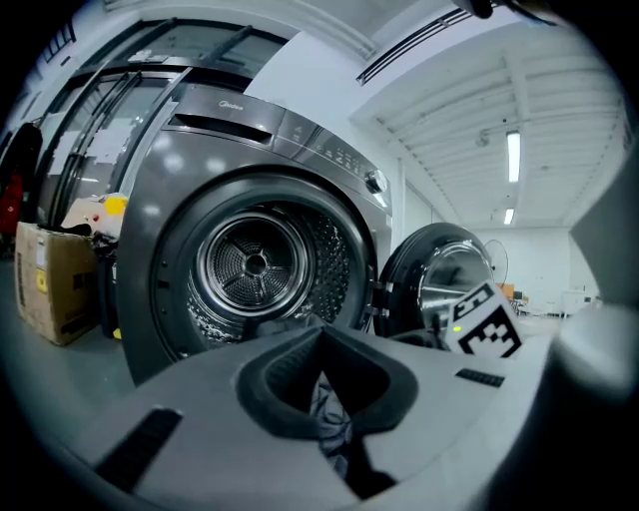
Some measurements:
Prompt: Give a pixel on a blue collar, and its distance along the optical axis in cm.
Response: not in frame

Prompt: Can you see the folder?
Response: no

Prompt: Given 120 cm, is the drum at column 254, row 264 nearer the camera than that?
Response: yes

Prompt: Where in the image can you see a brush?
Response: not visible

